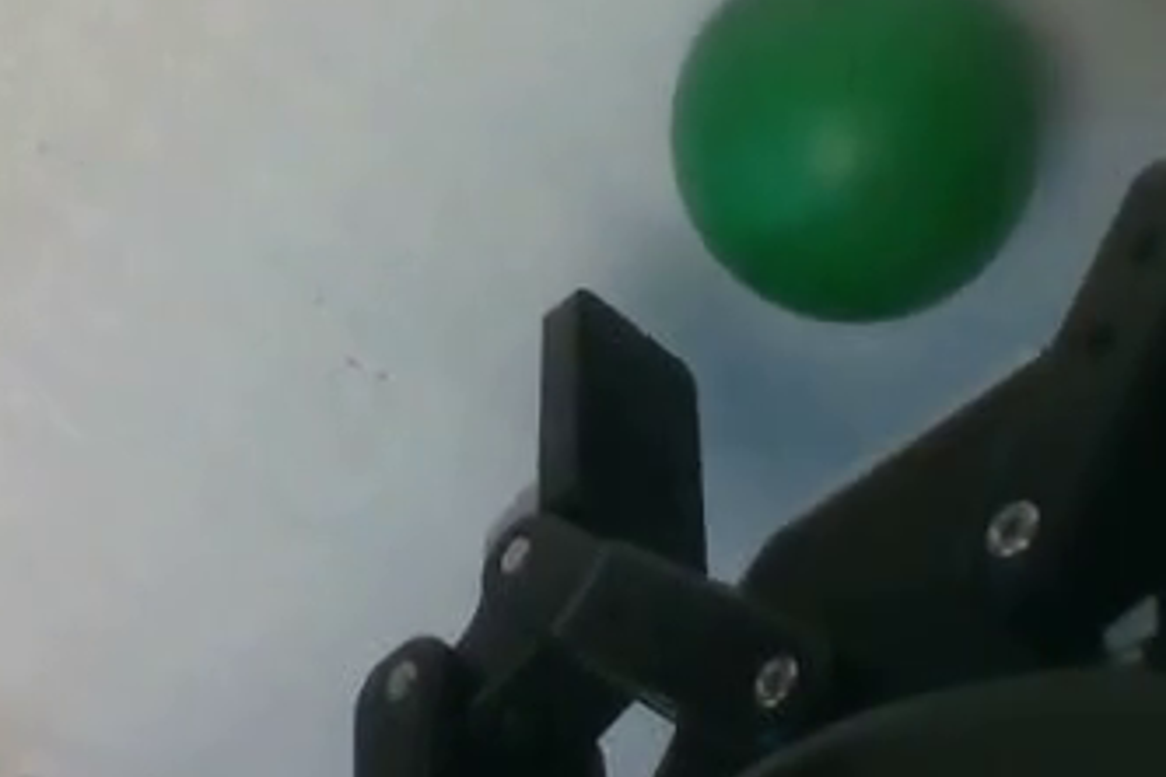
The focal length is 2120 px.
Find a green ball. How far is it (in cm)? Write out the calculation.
Pixel: (852, 113)
Edge pixels: (674, 131), (1034, 131)
Size in the image = 1034 - 674 = 360 px
Physical size ≈ 4.1 cm
Distance from the camera = focal length * physical size / size in the image = 2120 * 4.1 / 360 = 24.1 cm
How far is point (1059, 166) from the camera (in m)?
0.279
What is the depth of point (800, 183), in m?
0.236
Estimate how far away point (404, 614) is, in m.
0.348
